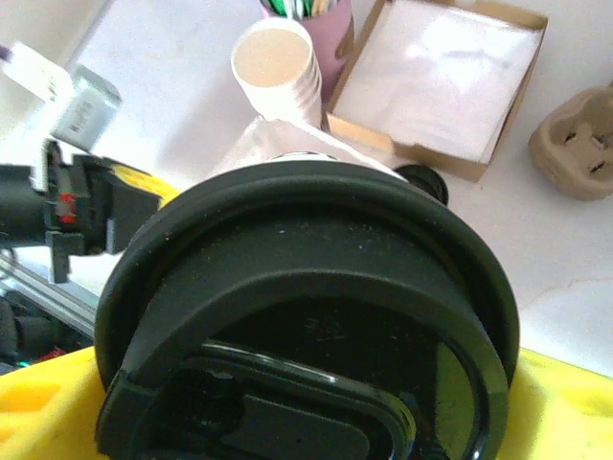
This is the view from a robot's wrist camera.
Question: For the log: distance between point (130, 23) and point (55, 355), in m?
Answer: Just about 0.551 m.

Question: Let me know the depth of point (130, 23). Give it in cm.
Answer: Its depth is about 65.0 cm.

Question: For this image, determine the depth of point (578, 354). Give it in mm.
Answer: About 415 mm.

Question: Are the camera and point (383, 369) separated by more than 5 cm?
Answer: Yes.

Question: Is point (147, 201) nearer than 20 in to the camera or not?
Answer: Yes.

